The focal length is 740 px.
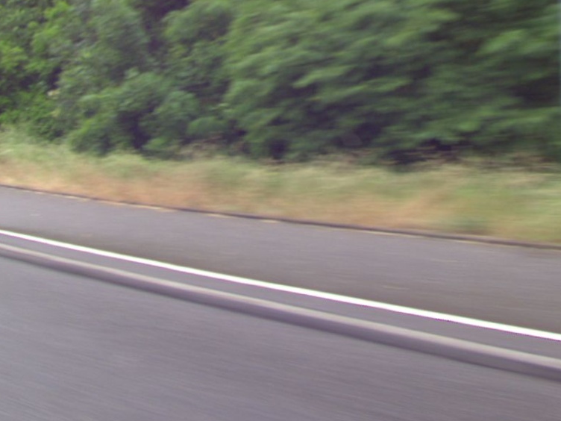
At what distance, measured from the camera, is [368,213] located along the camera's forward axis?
9.04 metres

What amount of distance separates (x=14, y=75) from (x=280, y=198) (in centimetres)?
1905

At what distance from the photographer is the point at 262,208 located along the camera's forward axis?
10.1m

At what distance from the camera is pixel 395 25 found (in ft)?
36.9

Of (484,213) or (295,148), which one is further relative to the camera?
(295,148)

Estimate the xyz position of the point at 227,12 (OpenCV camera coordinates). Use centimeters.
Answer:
(-104, -374, 1422)

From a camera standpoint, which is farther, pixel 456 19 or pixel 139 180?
pixel 139 180

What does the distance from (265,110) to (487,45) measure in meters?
3.65

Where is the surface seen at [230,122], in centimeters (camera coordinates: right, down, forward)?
(-109, -183, 1583)

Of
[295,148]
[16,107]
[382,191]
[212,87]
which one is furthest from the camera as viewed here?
[16,107]

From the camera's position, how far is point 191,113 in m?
15.9

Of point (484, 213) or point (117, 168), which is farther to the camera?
point (117, 168)

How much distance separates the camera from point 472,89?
10.7 metres

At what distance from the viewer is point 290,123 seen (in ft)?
42.6

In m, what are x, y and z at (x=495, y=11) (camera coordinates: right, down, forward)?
(2.96, -2.71, 10.65)

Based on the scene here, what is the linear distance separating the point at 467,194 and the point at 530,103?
2.83 meters

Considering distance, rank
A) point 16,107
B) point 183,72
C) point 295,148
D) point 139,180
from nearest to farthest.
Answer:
point 139,180 < point 295,148 < point 183,72 < point 16,107

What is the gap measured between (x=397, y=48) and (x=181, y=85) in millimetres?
6576

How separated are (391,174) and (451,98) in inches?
69.5

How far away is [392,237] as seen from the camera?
8.42 metres

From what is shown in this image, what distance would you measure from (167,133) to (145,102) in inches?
31.8

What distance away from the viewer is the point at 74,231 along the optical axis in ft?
31.1

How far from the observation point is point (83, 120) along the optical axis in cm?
1953
